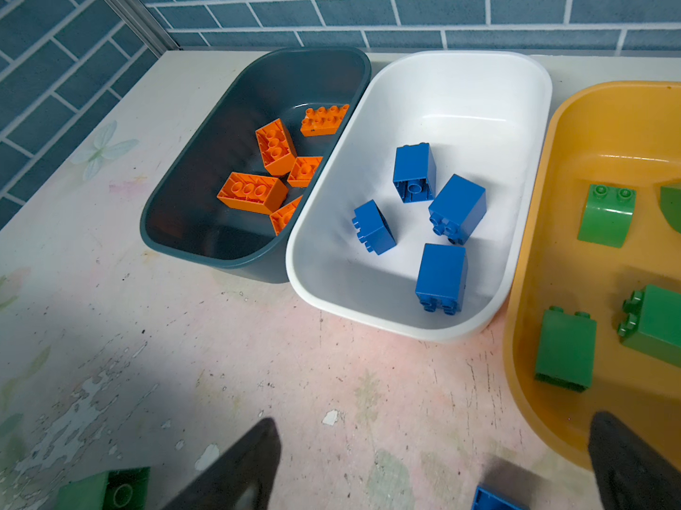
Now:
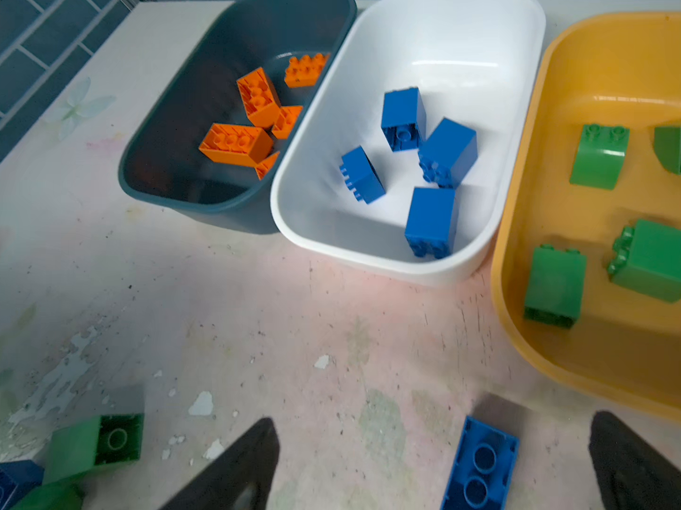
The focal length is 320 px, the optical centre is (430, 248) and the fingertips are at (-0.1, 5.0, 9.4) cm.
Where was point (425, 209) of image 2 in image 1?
[435, 267]
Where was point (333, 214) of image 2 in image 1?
[345, 265]
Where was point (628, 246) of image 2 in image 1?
[638, 310]
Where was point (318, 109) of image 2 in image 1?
[334, 166]
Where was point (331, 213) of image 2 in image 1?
[342, 264]
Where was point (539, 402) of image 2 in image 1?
[551, 470]
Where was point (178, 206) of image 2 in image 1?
[194, 258]
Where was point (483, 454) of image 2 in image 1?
out of view
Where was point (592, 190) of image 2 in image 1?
[600, 247]
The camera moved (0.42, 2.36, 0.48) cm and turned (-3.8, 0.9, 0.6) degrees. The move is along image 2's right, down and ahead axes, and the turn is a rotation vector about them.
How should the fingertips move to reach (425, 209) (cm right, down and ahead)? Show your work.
Match in image 1: (435, 267)
Lens distortion: small, but non-square pixels can throw off triangulation
Depth ~ 23.4 cm
Right of the camera ~ -0.3 cm
Down from the camera ~ -2.6 cm
Offset = (right, down, depth) - fingertips = (-0.3, -2.6, 23.4) - (-0.1, 5.0, 9.4) = (-0.2, -7.6, 14.0) cm
Would closing now pinch that exact spot? no
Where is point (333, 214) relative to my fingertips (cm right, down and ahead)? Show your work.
Match in image 1: (345, 265)
Lens distortion: small, but non-square pixels can throw off triangulation
Depth ~ 28.3 cm
Right of the camera ~ -8.6 cm
Down from the camera ~ -2.8 cm
Offset = (right, down, depth) - fingertips = (-8.6, -2.8, 28.3) - (-0.1, 5.0, 9.4) = (-8.5, -7.8, 18.9) cm
Would closing now pinch that exact spot? no
